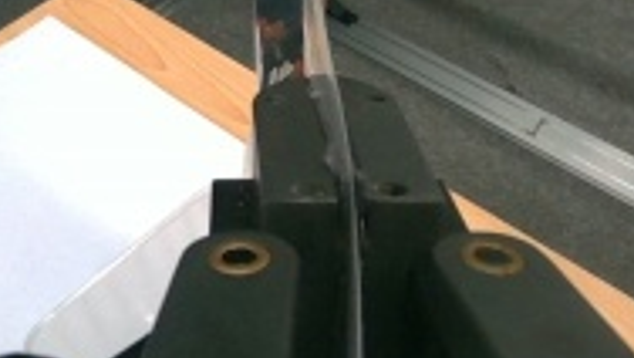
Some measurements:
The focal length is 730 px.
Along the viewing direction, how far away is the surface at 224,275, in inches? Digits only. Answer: 2.7
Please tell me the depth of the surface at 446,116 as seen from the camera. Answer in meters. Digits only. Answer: 1.333
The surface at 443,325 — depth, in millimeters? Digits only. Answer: 71
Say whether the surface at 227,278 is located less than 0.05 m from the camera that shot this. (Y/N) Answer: N
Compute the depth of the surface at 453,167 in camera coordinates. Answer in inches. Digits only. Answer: 49.8
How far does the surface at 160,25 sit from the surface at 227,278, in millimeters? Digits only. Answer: 532
